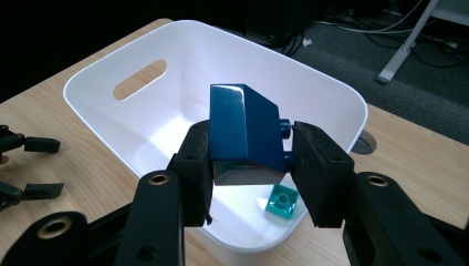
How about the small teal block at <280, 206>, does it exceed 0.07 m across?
no
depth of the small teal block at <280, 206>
11.3 in
